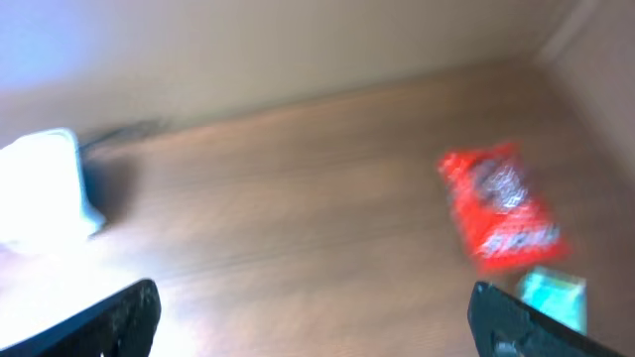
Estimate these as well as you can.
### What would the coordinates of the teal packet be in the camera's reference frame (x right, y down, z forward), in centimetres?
(27.5, 13.1, 36.8)

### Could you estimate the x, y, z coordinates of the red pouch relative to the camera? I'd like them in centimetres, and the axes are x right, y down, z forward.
(24.0, 6.2, 39.4)

